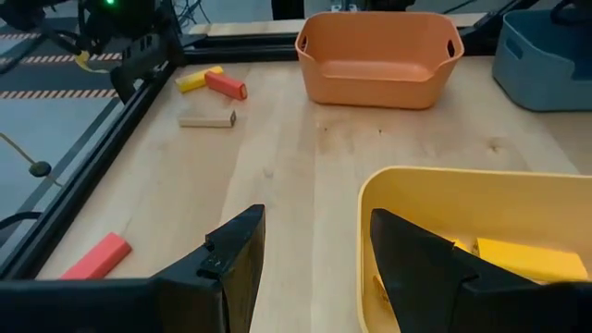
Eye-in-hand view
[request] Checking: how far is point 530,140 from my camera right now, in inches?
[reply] Looks like 14.1 inches.
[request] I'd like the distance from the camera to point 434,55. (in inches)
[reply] Maybe 17.4 inches.
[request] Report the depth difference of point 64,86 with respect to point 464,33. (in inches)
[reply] 68.1 inches farther.
